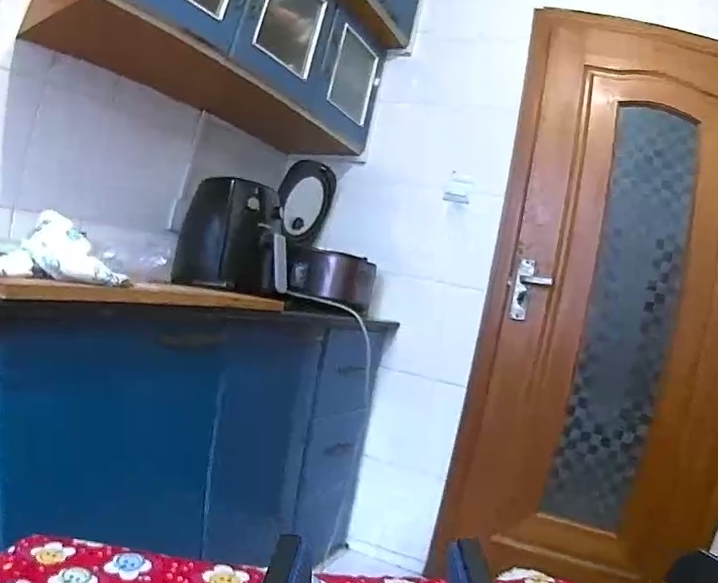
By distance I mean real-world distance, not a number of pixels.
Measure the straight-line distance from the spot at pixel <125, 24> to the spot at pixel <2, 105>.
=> approx. 31 centimetres
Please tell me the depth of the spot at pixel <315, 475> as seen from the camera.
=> approx. 134 centimetres
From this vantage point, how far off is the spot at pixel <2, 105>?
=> approx. 88 centimetres
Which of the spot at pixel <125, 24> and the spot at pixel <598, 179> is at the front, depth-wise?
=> the spot at pixel <125, 24>
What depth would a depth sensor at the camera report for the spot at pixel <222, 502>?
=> approx. 97 centimetres
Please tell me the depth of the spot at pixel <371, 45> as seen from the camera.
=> approx. 162 centimetres
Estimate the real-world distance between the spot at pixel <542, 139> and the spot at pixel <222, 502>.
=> approx. 132 centimetres
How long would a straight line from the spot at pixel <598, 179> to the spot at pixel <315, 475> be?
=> approx. 118 centimetres
